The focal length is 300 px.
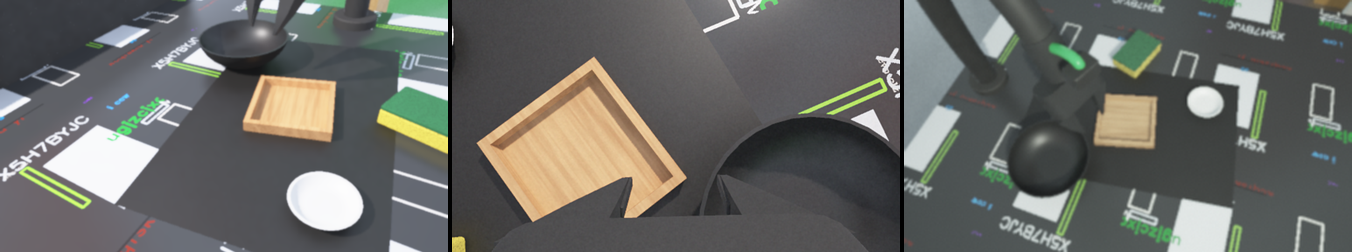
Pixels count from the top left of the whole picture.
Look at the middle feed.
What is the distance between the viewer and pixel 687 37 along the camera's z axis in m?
0.270

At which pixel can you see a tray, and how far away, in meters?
(579, 147), 0.258 meters

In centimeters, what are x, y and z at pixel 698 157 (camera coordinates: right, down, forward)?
(1.9, 2.7, 26.1)

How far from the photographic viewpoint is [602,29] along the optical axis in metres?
0.271

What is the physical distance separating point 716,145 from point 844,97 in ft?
0.401

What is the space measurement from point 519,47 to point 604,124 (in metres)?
0.104

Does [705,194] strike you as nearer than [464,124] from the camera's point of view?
Yes

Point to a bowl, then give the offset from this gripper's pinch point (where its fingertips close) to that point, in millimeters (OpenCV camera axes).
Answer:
(821, 173), offset (124, 12, 94)

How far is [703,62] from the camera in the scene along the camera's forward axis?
10.57 inches

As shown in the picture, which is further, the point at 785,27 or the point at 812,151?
the point at 785,27

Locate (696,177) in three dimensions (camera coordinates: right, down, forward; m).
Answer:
(0.018, 0.044, 0.259)

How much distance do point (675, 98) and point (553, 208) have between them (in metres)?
0.140

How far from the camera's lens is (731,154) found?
21.7cm

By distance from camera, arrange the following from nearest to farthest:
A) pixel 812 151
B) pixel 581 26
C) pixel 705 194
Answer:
pixel 705 194 < pixel 812 151 < pixel 581 26

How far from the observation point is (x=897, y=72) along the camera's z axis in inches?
10.56

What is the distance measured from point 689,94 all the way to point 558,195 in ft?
0.467

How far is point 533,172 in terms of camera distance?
0.840 ft

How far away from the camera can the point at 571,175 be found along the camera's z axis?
0.840 ft

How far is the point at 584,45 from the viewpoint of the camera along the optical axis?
0.269 meters
